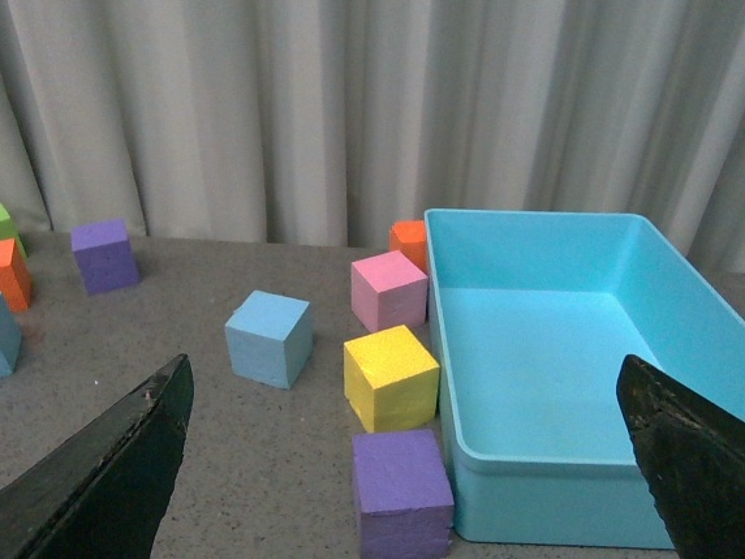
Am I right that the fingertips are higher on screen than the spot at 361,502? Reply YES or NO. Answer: YES
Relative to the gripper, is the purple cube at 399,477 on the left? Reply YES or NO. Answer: NO
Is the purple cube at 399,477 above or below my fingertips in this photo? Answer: below
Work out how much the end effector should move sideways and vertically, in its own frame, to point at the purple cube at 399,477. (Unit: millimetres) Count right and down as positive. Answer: [21, 217]
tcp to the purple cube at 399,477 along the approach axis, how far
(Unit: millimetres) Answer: 136
